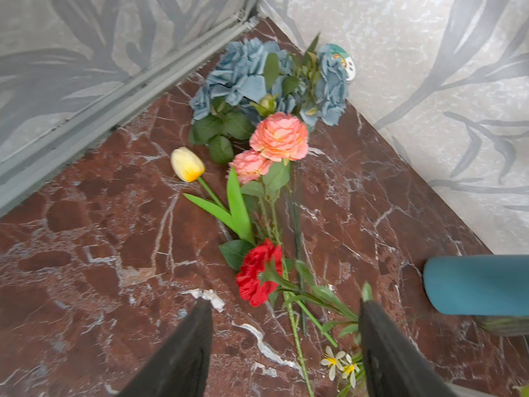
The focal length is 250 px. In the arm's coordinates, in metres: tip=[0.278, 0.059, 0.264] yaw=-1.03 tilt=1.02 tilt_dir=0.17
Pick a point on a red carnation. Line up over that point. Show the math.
Red carnation: at (254, 290)
Where the gripper would land: (176, 305)
Error right in the image ≈ 0.072 m
Error up in the image ≈ 0.014 m
Image right, in the arm's axes = (cos(yaw), sin(yaw)) = (cos(-1.03), sin(-1.03)) = (0.515, -0.857)
Image up, in the arm's axes = (-sin(yaw), cos(yaw)) = (0.857, 0.515)
Move = error right × image right + error up × image up = 0.072 × (0.515, -0.857) + 0.014 × (0.857, 0.515) = (0.049, -0.054) m
Goal = tip + move = (0.278, 0.059) + (0.049, -0.054) = (0.327, 0.005) m
Length of the move = √(0.049² + (-0.054)²) = 0.073 m
Already lined up (within 0.02 m)? 0.073 ≥ 0.02, so no
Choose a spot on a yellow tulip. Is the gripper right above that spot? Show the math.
Yellow tulip: at (188, 166)
Where the gripper would land: (176, 305)
Error right in the image ≈ -0.017 m (as if seen from straight overhead; perspective puts the point's pixel right of the landing spot)
Error up in the image ≈ 0.151 m
Image right, in the arm's axes = (cos(yaw), sin(yaw)) = (cos(-1.03), sin(-1.03)) = (0.515, -0.857)
Image up, in the arm's axes = (-sin(yaw), cos(yaw)) = (0.857, 0.515)
Move = error right × image right + error up × image up = -0.017 × (0.515, -0.857) + 0.151 × (0.857, 0.515) = (0.121, 0.092) m
Goal = tip + move = (0.278, 0.059) + (0.121, 0.092) = (0.399, 0.151) m
Length of the move = √(0.121² + 0.092²) = 0.152 m
Lined up (within 0.02 m)? 0.152 ≥ 0.02, so no
